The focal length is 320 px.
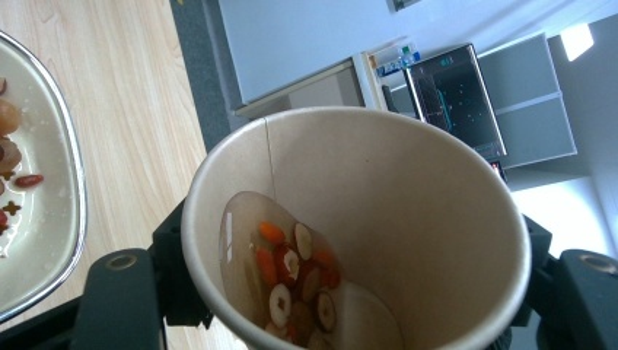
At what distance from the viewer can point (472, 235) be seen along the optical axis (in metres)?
0.082

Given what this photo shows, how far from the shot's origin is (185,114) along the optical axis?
1.483 ft

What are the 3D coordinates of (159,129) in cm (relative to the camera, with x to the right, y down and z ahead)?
(-18.9, -5.8, 40.1)

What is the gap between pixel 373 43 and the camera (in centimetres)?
138.4

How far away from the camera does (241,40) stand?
163.8 centimetres

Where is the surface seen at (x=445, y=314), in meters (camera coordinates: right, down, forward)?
(0.038, 0.038, 0.086)

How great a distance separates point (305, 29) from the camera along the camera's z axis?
1.501m

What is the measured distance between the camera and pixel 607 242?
255.4cm

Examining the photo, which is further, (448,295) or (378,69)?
(378,69)

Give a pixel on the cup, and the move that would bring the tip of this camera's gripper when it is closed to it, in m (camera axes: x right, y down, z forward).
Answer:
(408, 181), offset (0.024, -0.004, -0.009)

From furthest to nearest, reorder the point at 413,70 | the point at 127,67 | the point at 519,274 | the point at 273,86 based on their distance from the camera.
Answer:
1. the point at 413,70
2. the point at 273,86
3. the point at 127,67
4. the point at 519,274

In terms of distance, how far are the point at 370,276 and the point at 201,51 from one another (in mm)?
1652

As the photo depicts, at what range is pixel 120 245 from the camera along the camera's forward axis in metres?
0.315

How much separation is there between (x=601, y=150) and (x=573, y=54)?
69.8 cm

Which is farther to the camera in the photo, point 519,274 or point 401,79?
point 401,79

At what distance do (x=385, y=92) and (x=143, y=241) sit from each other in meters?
1.459

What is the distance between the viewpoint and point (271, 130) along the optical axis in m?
0.095

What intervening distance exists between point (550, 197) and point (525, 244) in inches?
131.16
